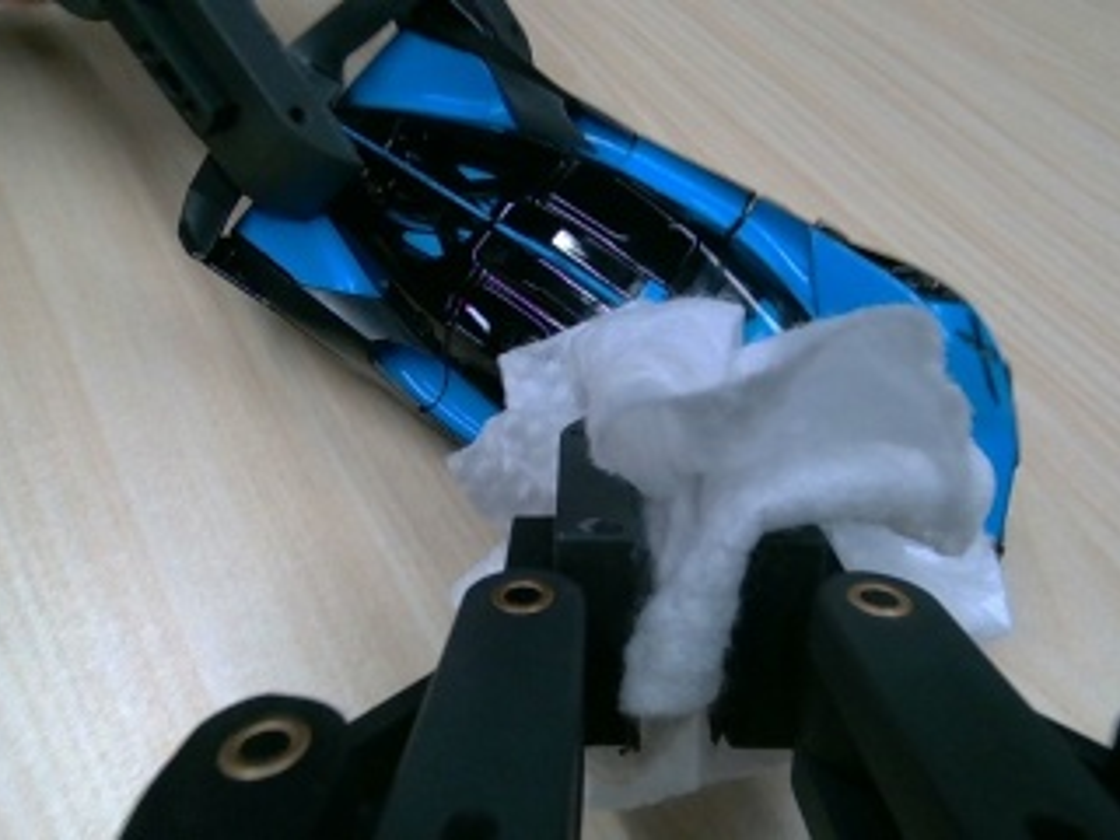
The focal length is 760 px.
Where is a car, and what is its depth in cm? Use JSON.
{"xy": [435, 208], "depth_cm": 13.5}
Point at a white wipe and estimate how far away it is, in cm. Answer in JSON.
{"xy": [796, 428], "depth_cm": 8.1}
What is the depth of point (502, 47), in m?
0.140
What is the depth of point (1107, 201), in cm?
22.2
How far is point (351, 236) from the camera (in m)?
0.137
